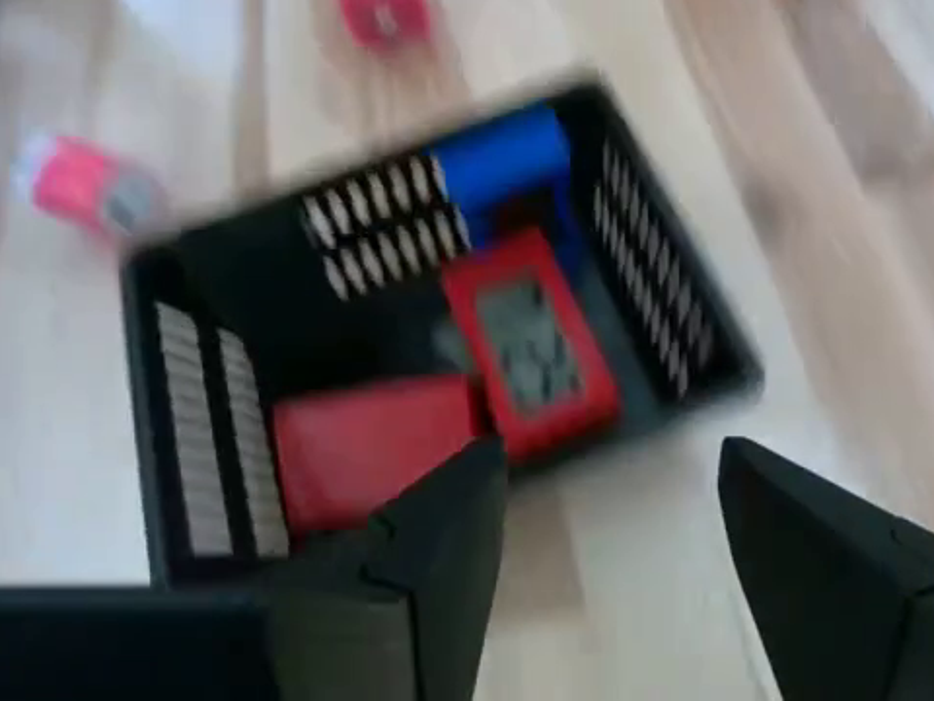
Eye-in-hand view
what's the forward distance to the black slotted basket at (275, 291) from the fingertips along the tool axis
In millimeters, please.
103 millimeters ahead.
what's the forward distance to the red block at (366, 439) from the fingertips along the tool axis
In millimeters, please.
69 millimeters ahead.
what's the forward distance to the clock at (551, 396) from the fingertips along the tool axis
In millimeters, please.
67 millimeters ahead.
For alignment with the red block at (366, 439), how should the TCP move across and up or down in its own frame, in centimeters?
The in-plane displacement from the gripper axis to the red block at (366, 439) amounts to 6.6 centimeters left and 3.3 centimeters down.
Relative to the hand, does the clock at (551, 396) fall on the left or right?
Easy: left.
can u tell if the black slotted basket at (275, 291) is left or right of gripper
The answer is left.
